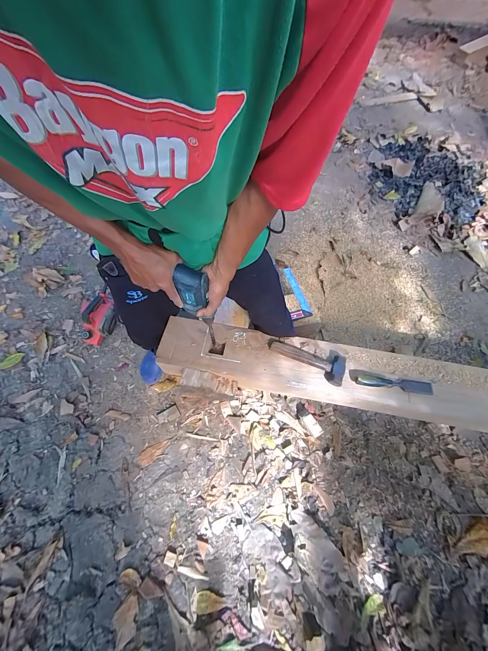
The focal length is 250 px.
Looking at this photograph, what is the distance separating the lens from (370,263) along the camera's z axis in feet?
4.615

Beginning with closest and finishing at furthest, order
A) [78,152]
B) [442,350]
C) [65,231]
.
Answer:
[78,152] < [442,350] < [65,231]

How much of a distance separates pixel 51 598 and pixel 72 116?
1341 millimetres

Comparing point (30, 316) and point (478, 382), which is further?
point (30, 316)

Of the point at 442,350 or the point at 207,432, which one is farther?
the point at 442,350

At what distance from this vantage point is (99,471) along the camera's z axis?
3.224 ft

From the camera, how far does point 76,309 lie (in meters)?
1.283

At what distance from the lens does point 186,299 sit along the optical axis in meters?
0.541

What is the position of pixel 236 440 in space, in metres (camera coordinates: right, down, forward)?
(-0.031, 0.477, 1.035)

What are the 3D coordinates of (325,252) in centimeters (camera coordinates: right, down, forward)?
(47.0, -42.0, 144.1)

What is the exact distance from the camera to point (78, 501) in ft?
3.078

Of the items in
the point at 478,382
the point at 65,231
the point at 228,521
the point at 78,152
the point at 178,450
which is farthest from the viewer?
the point at 65,231

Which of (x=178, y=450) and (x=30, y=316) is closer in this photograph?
(x=178, y=450)

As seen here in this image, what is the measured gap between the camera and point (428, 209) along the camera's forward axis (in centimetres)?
150.1

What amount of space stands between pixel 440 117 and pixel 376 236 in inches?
53.54

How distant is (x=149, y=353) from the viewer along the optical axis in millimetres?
1149

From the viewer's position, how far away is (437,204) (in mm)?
1521

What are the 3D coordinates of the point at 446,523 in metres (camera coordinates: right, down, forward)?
(0.727, 0.708, 0.893)

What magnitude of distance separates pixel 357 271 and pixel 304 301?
460mm

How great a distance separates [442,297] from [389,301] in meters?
0.276

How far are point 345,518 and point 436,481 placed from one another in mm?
377

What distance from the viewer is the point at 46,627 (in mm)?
798

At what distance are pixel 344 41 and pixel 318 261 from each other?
1333 mm
